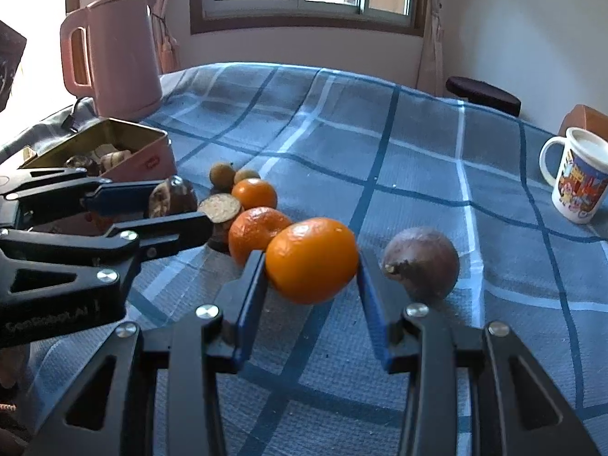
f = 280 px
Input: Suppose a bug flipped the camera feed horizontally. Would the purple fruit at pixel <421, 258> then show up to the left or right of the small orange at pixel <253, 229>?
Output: left
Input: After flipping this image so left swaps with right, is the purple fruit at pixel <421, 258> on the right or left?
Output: left
